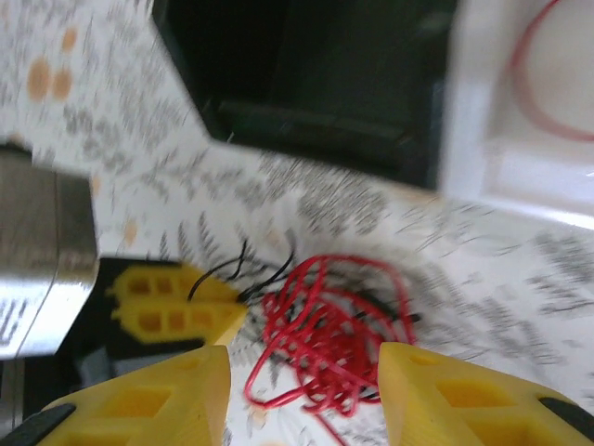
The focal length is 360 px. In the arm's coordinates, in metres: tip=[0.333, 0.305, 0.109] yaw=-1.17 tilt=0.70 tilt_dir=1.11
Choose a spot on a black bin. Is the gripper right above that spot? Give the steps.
Black bin: at (306, 74)
Spot straight below the gripper: (394, 308)
Error right in the picture ≈ -0.042 m
Error up in the picture ≈ 0.124 m
Picture right, in the arm's axes = (cos(yaw), sin(yaw)) = (cos(-1.17), sin(-1.17)) = (0.390, -0.921)
Picture up, in the arm's axes = (-sin(yaw), cos(yaw)) = (0.921, 0.390)
Move = error right × picture right + error up × picture up = -0.042 × (0.390, -0.921) + 0.124 × (0.921, 0.390) = (0.098, 0.087) m
Goal = tip + move = (0.333, 0.305) + (0.098, 0.087) = (0.431, 0.392) m
Length of the move = √(0.098² + 0.087²) = 0.131 m
Lined up (within 0.02 m)? 0.131 ≥ 0.02, so no
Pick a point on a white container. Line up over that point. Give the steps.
White container: at (520, 139)
Spot straight below the gripper: (394, 308)
Error right in the picture ≈ 0.056 m
Error up in the picture ≈ 0.073 m
Picture right, in the arm's axes = (cos(yaw), sin(yaw)) = (cos(-1.17), sin(-1.17)) = (0.390, -0.921)
Picture up, in the arm's axes = (-sin(yaw), cos(yaw)) = (0.921, 0.390)
Move = error right × picture right + error up × picture up = 0.056 × (0.390, -0.921) + 0.073 × (0.921, 0.390) = (0.089, -0.023) m
Goal = tip + move = (0.333, 0.305) + (0.089, -0.023) = (0.422, 0.282) m
Length of the move = √(0.089² + (-0.023)²) = 0.092 m
Lined up to begin with (within 0.02 m)? 0.092 ≥ 0.02, so no
